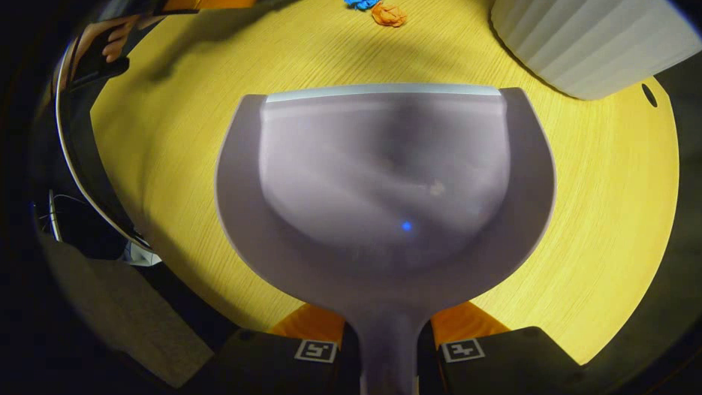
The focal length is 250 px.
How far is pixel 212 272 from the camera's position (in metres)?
0.171

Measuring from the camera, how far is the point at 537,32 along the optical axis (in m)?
0.096

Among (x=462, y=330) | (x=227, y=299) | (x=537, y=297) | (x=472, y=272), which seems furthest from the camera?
(x=227, y=299)

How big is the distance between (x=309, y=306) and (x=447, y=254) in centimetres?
8.4

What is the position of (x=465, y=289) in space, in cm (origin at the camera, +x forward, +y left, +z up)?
(9.9, -5.3, -5.2)

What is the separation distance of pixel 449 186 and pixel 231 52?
0.260 metres

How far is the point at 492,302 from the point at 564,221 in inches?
3.56

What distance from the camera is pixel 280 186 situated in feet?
0.494

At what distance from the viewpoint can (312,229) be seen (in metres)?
0.146

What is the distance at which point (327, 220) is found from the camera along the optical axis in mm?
146

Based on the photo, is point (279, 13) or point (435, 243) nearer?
point (435, 243)

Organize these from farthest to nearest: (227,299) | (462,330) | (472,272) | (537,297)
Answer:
(227,299) → (537,297) → (472,272) → (462,330)

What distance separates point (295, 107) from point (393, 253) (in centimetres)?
12.2

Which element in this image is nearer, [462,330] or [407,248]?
[462,330]

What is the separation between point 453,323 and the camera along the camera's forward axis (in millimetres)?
85

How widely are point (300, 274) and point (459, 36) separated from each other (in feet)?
0.812

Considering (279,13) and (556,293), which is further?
(279,13)

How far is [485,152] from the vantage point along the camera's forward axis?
0.133 meters

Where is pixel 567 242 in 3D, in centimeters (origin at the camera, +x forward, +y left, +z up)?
(13.0, -16.6, -4.7)

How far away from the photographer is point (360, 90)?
0.140 meters

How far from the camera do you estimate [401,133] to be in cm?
14.2

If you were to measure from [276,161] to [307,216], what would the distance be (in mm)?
45

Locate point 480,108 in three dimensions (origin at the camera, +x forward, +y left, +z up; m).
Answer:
(0.132, -0.084, 0.066)
